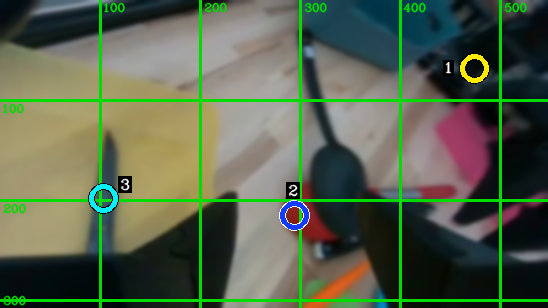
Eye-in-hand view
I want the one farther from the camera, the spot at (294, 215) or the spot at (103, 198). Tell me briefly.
The more distant is the spot at (294, 215).

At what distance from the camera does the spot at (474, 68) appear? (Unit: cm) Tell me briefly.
Roughly 59.0cm from the viewpoint.

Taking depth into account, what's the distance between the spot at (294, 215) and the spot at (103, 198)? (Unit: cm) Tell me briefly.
~17.7cm

